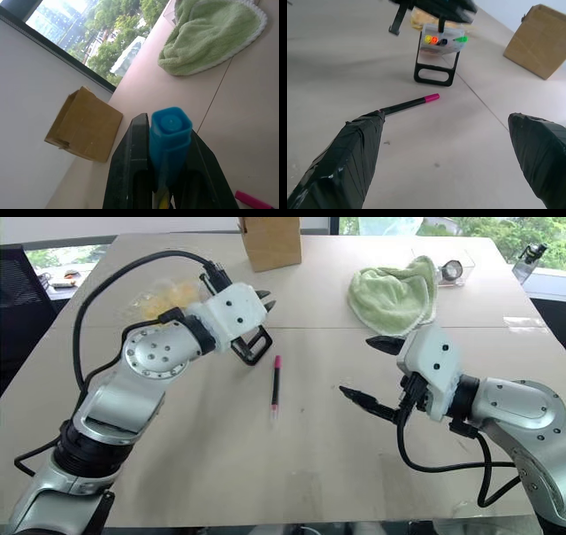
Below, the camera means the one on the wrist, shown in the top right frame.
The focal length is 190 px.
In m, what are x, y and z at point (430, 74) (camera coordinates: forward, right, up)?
(0.349, 0.007, 0.056)

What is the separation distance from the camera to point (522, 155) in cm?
8.5

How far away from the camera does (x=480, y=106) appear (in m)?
0.323

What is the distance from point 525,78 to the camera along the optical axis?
1.400ft

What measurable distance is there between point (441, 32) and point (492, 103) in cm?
15.4

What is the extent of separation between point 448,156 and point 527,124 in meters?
0.166

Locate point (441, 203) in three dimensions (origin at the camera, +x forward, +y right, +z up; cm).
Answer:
(19.6, 1.6, -10.6)

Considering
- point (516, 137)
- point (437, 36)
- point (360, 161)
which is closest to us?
point (360, 161)

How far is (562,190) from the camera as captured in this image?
61mm

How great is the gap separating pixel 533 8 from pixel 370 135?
1.588ft

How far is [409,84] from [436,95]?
53 millimetres

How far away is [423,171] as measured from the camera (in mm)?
217

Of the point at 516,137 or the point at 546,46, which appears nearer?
the point at 516,137

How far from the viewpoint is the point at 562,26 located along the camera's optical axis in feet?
1.273

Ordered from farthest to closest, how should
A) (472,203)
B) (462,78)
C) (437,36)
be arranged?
(462,78)
(437,36)
(472,203)

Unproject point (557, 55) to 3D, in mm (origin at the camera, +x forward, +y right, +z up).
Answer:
(414, 299, 111)

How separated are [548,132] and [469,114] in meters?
0.234

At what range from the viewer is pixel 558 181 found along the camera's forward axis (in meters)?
0.062

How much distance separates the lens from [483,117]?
30.3 centimetres

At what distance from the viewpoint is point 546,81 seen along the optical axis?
432 mm

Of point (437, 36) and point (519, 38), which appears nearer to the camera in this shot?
point (437, 36)

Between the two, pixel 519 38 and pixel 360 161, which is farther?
pixel 519 38

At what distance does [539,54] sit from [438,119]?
330mm
